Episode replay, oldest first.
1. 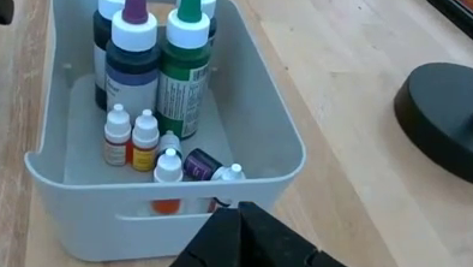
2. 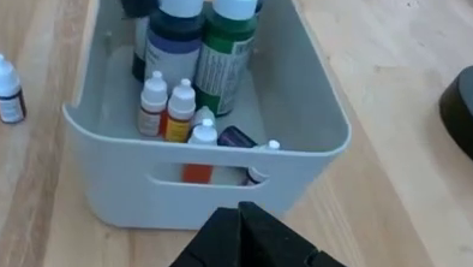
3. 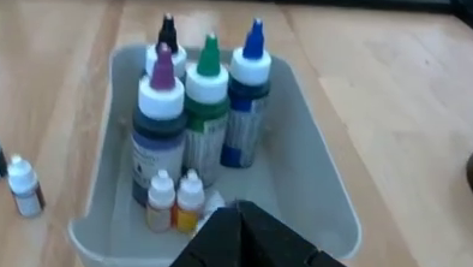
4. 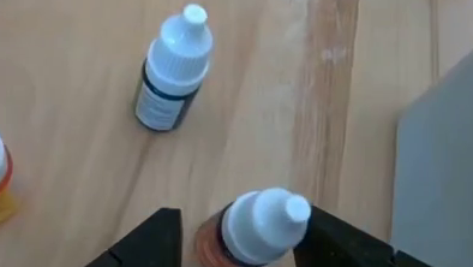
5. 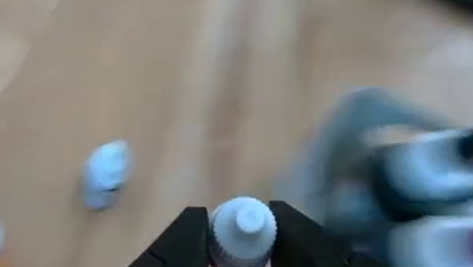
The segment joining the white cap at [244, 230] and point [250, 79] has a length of twenty centimetres.
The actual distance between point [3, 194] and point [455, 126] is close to thirty-five centimetres.
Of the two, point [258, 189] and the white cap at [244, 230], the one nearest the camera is the white cap at [244, 230].
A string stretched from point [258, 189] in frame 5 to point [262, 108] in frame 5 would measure six centimetres.
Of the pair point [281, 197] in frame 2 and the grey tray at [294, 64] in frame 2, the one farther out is the grey tray at [294, 64] in frame 2.
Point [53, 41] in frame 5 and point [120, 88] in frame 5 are five centimetres apart.
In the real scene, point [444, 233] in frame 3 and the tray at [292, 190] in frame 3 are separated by twelve centimetres, point to point.
